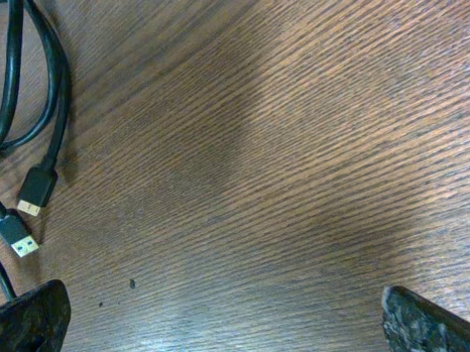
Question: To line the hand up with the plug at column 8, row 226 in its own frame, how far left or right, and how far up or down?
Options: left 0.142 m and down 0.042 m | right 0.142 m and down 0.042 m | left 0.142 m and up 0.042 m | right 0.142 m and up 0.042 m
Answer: left 0.142 m and down 0.042 m

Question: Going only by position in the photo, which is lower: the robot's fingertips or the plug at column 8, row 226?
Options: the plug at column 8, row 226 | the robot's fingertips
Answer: the robot's fingertips

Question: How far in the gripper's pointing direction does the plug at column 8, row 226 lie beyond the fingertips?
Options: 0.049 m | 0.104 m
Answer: 0.104 m

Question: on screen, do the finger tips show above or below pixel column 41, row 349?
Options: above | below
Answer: above

